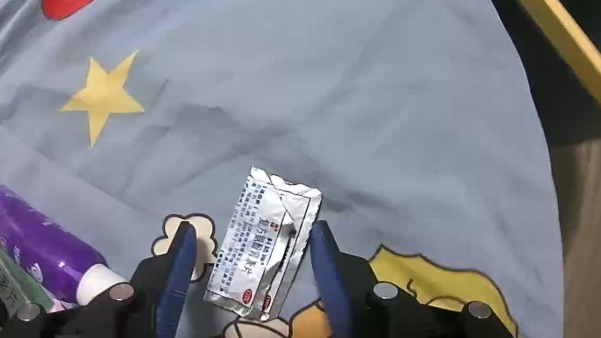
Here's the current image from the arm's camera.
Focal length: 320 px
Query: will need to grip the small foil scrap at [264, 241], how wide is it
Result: 1.3 in
